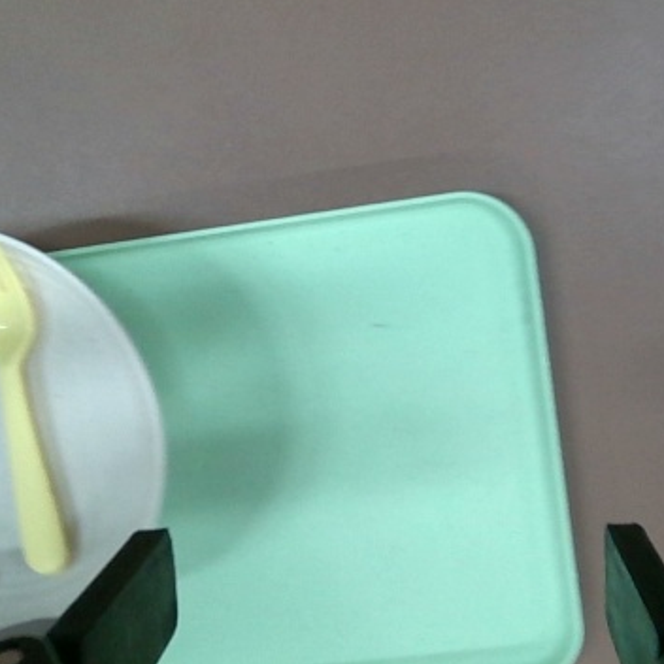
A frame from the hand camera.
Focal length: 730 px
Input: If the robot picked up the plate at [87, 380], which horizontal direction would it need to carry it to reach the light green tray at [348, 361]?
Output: right
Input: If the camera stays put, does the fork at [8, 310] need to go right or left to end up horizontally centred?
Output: right
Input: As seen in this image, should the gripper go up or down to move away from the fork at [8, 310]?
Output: down
